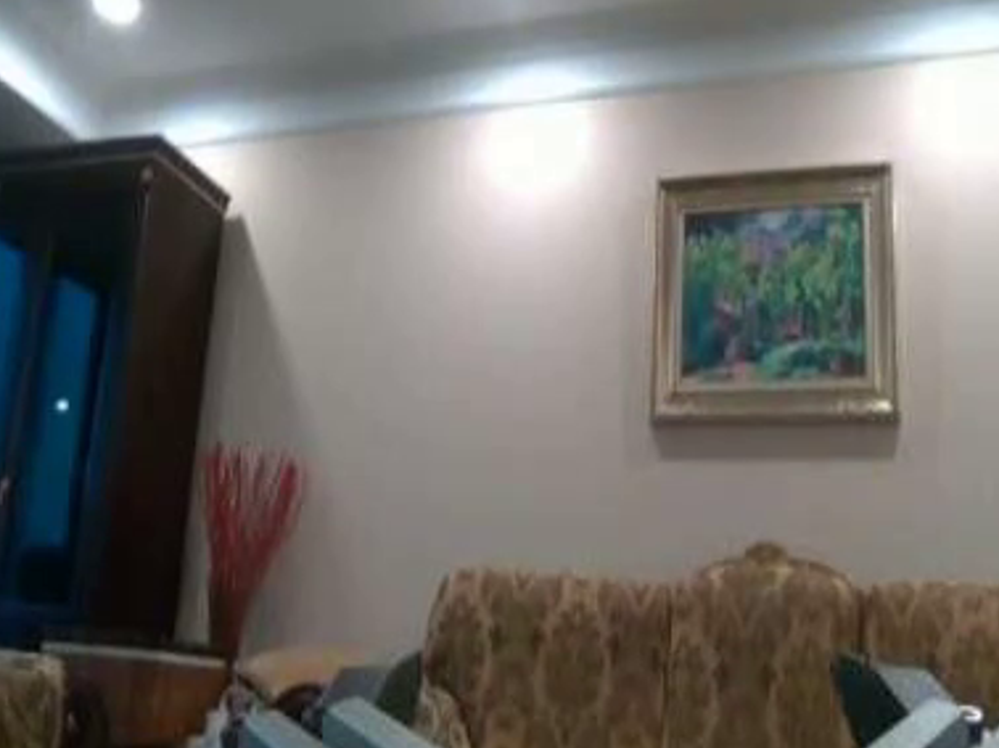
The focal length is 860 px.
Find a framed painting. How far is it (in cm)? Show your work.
Pixel: (773, 299)
Edges: (656, 293), (891, 293)
Size in the image = 891 - 656 = 235 px
Physical size ~ 74.7 cm
Depth = focal length * physical size / size in the image = 860 * 74.7 / 235 = 273.4 cm
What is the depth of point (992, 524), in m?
2.47
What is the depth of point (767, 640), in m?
2.29
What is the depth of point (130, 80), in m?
3.56
